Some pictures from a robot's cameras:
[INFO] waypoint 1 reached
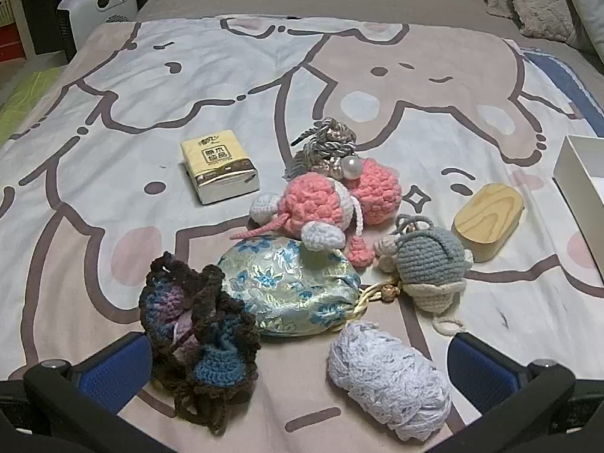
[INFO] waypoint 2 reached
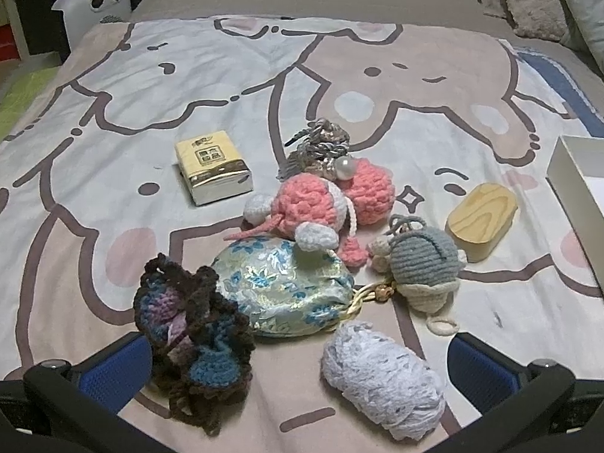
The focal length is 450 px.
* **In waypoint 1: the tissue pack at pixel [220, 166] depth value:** 15.2 inches
